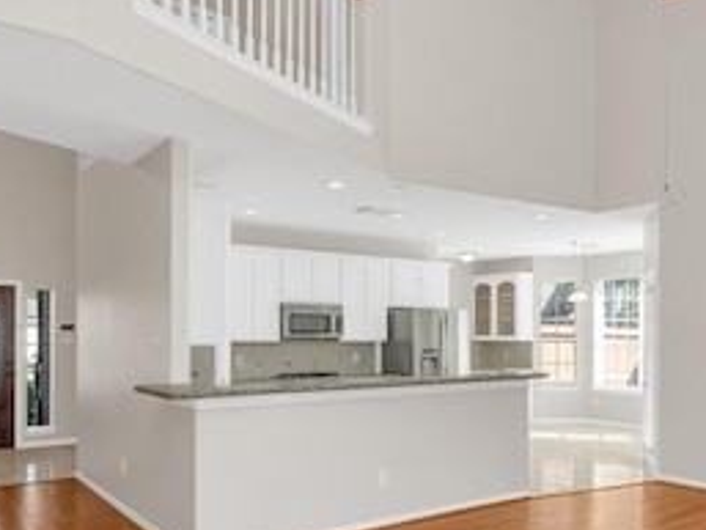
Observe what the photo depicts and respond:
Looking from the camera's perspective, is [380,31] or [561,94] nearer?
[380,31]

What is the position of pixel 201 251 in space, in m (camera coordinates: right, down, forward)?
(-1.06, -0.07, 6.20)

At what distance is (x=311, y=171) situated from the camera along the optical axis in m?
5.72

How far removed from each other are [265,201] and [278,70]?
2358 mm

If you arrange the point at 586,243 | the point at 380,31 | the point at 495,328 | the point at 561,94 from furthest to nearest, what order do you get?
the point at 495,328 > the point at 586,243 > the point at 561,94 > the point at 380,31

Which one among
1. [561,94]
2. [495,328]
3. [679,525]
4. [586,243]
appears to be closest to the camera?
[679,525]

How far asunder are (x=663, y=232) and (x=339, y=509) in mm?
3642

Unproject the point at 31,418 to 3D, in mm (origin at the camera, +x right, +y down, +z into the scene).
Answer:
(-3604, 1866, 9835)

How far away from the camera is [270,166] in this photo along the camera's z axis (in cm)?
559

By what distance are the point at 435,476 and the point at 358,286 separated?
400cm

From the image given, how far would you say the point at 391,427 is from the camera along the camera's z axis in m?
5.20

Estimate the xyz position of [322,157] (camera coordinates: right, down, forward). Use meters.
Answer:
(-0.14, -0.69, 5.27)

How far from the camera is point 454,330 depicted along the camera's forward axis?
9531mm

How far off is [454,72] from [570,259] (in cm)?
501

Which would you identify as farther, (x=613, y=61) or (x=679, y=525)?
(x=613, y=61)

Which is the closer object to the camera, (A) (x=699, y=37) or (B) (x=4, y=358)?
(A) (x=699, y=37)

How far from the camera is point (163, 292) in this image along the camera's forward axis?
204 inches

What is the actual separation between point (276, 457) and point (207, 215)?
2226 millimetres

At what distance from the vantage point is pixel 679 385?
598 centimetres

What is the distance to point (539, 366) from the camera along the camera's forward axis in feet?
34.8

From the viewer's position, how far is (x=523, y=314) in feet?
33.9

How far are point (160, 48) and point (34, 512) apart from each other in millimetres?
3933

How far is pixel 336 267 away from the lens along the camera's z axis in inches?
352
